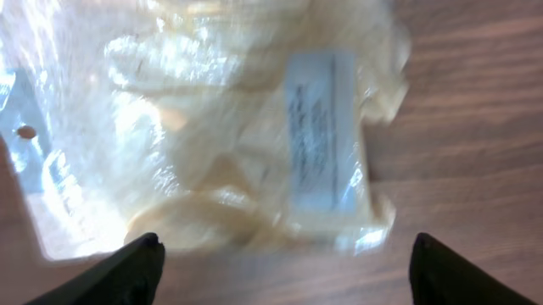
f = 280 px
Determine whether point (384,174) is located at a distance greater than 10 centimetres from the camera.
yes
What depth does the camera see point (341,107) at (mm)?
About 163 millimetres.
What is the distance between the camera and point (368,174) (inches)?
7.1 inches or so.
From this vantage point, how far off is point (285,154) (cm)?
The camera is 17.6 centimetres from point (285,154).
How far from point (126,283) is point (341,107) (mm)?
roughly 135 millimetres
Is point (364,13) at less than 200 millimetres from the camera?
yes
